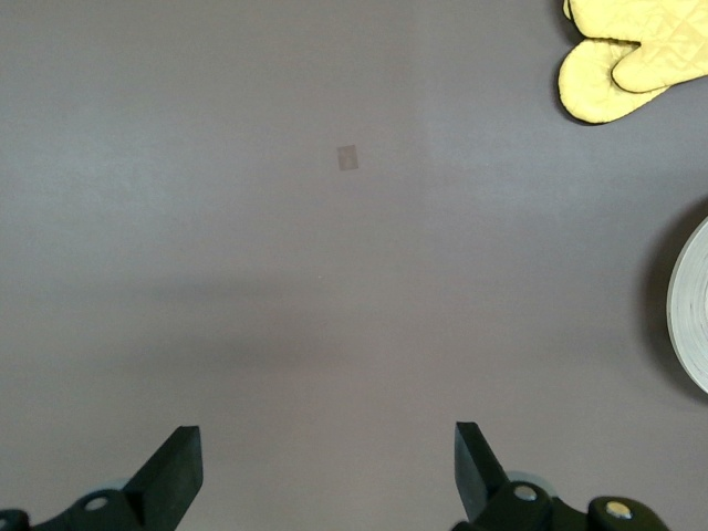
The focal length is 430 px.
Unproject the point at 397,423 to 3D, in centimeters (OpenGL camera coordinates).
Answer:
(5.5, -20.9, -58.5)

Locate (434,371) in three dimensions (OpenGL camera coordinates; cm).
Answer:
(10.3, -13.5, -57.3)

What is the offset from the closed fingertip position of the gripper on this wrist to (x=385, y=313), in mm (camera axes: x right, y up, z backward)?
(47, 5, -402)

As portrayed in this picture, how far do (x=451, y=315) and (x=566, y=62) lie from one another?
0.335m

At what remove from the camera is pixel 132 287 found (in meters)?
0.582

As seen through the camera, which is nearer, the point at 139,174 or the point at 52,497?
the point at 139,174

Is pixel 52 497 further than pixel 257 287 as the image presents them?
Yes

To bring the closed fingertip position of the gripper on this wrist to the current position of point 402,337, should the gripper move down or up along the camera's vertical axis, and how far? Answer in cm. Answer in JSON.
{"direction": "down", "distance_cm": 2.7}

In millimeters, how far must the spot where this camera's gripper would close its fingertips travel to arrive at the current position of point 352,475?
490

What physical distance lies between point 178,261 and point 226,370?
0.161 meters

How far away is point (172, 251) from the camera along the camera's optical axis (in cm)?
57.2

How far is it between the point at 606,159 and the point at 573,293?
172 mm

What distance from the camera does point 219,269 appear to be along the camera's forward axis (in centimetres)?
57.2

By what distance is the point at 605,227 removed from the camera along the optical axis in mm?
538

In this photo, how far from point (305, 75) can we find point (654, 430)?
0.652 m

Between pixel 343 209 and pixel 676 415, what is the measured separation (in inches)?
20.41

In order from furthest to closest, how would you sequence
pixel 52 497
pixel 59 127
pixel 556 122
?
pixel 52 497 > pixel 59 127 > pixel 556 122

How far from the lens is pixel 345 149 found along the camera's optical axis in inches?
21.40

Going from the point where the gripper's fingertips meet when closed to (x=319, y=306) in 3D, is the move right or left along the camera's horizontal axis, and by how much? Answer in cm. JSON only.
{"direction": "left", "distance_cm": 4.0}

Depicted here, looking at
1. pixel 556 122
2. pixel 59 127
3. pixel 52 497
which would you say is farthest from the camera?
pixel 52 497

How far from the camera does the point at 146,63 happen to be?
1.781ft

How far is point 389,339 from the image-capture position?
57.0 centimetres

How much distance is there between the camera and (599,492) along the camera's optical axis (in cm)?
58.4

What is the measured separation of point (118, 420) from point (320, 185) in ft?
1.451

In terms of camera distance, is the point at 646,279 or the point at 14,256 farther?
the point at 14,256

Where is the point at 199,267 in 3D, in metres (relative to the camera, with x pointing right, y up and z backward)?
(-0.211, 0.004, -0.573)

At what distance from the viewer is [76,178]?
0.567 m
